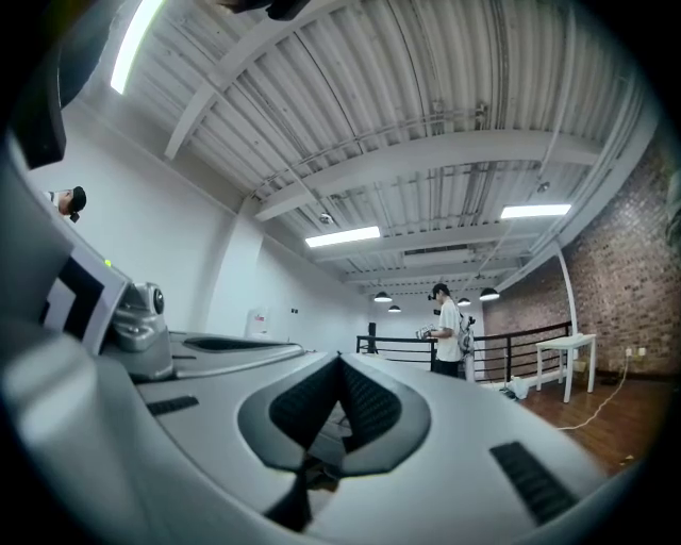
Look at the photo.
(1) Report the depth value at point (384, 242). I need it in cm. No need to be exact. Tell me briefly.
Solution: 331 centimeters, roughly.
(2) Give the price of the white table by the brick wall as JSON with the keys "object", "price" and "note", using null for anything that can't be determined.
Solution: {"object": "white table", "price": null, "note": "The price can't be told from the photo."}
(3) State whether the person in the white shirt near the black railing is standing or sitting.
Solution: Standing upright
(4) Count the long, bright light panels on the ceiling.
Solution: There are three long, bright light panels on the ceiling.
